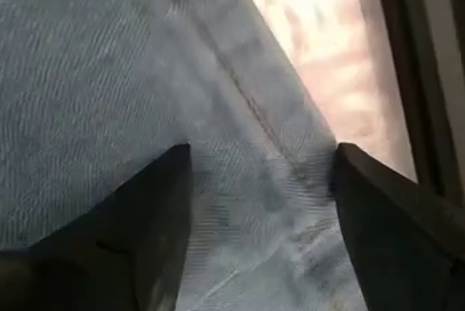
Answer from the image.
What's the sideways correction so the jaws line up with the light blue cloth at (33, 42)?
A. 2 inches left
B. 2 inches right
A.

